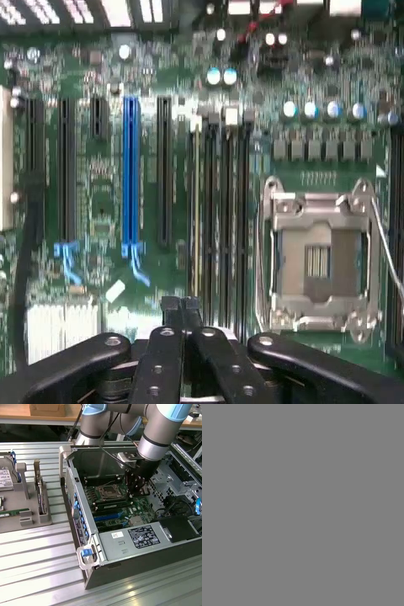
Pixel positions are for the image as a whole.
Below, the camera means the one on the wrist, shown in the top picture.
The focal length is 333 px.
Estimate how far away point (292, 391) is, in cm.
9.4
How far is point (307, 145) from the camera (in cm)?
20.2
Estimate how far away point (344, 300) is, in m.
0.201
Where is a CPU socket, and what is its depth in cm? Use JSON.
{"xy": [316, 253], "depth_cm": 20.4}
